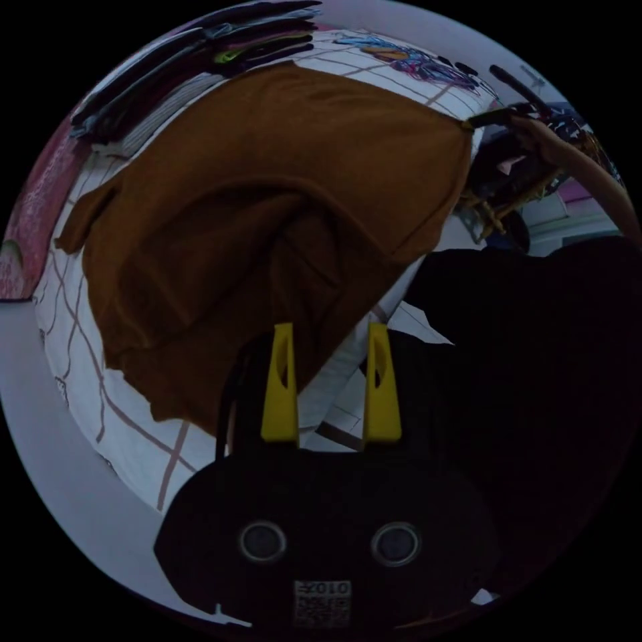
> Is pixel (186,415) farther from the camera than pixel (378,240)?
Yes.
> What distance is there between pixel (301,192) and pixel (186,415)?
11.2 inches.
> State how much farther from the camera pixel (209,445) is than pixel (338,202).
2.8 inches.
